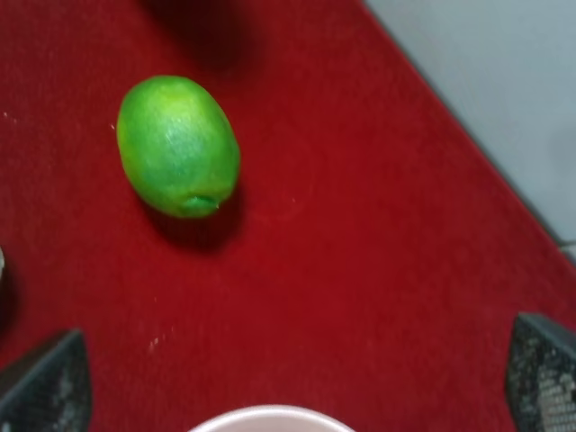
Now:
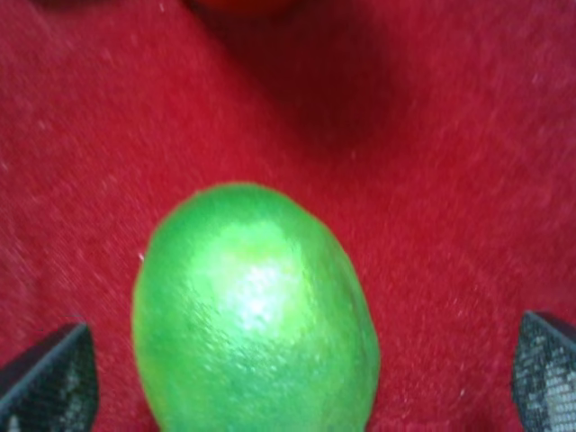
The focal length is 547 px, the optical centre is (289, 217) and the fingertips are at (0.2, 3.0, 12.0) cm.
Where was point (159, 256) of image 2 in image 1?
[130, 102]
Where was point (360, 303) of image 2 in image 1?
[228, 125]
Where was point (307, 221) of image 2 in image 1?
[200, 87]
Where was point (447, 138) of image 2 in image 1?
[279, 65]
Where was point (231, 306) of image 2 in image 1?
[166, 116]
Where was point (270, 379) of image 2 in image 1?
[186, 145]
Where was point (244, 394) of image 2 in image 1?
[175, 153]
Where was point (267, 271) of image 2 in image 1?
[182, 102]
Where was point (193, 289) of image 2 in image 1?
[148, 111]
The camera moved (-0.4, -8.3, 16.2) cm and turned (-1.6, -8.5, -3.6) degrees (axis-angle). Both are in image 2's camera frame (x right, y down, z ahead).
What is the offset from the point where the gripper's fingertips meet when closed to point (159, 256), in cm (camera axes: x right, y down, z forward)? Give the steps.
Same point in image 1: (130, 102)
Lens distortion: small
With the camera's turn undone = (130, 102) rotated by (1.6, 8.5, 3.6) degrees = (222, 83)
Parallax in y = 83 − 256 = -173 px
Pixels from centre = 83 − 217 = -134 px
Depth = (focal length × move down − pixels from centre × move ahead) ÷ parallax = (547 × (-8.3) − (-134) × 16.2) ÷ (-173) = (-4540.1 − (-2170.8)) ÷ (-173) = -2369.3 ÷ (-173) = 13.7 cm
Right of the camera = (x − centre x) × depth ÷ focal length = (159 − 289) × 13.7 ÷ 547 = -3.3 cm
Down from the camera = (y − centre y) × depth ÷ focal length = (256 − 217) × 13.7 ÷ 547 = 1.0 cm
Offset = (right, down, depth) − fingertips = (-3.3, 1.0, 13.7) − (0.2, 3.0, 12.0) = (-3.5, -2.0, 1.7) cm
Between the fingers? no
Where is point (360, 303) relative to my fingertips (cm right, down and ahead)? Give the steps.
Same point in image 1: (228, 125)
Lens distortion: small
With the camera's turn undone = (228, 125) rotated by (1.6, 8.5, 3.6) degrees = (316, 109)
Parallax in y = 109 − 303 = -194 px
Pixels from centre = 109 − 217 = -108 px
Depth = (focal length × move down − pixels from centre × move ahead) ÷ parallax = (547 × (-8.3) − (-108) × 16.2) ÷ (-194) = (-4540.1 − (-1749.6)) ÷ (-194) = -2790.5 ÷ (-194) = 14.4 cm
Right of the camera = (x − centre x) × depth ÷ focal length = (360 − 289) × 14.4 ÷ 547 = 1.9 cm
Down from the camera = (y − centre y) × depth ÷ focal length = (303 − 217) × 14.4 ÷ 547 = 2.3 cm
Offset = (right, down, depth) − fingertips = (1.9, 2.3, 14.4) − (0.2, 3.0, 12.0) = (1.7, -0.7, 2.4) cm
Between the fingers? no
